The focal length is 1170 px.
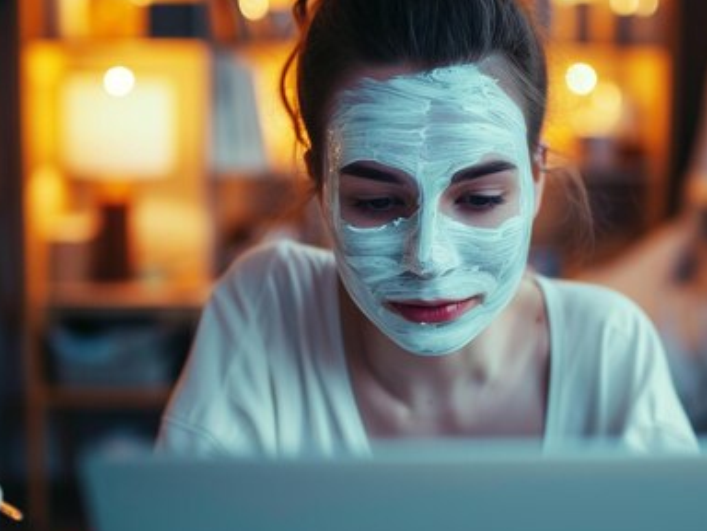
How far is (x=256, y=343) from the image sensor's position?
124 centimetres

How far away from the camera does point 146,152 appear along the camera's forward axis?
3431 millimetres

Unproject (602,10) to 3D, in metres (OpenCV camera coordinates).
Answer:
(0.85, -0.87, 3.91)

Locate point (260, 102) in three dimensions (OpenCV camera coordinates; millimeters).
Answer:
(-287, -504, 3626)

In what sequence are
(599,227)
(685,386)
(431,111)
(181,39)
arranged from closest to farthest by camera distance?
(431,111) < (599,227) < (685,386) < (181,39)

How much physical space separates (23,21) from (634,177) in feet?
6.54

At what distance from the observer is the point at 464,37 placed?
1.14m

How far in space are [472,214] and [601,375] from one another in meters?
0.23

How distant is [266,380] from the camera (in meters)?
1.23

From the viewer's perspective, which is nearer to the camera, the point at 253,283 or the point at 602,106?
the point at 253,283

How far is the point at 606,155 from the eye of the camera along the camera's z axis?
3.84 metres

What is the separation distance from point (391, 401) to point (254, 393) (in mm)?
147

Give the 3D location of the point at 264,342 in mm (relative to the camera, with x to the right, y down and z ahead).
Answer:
(-94, 81, 1245)

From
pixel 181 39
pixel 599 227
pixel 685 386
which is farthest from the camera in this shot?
pixel 181 39

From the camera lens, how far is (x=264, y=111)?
3.70 meters

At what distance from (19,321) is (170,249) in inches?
21.3

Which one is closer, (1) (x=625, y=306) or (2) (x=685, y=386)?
(1) (x=625, y=306)

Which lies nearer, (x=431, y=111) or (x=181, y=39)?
(x=431, y=111)

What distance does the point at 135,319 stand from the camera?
354 centimetres

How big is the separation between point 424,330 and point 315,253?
251mm

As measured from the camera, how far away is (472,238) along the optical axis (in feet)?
3.67

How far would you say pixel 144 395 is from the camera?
137 inches

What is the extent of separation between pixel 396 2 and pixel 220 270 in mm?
2580
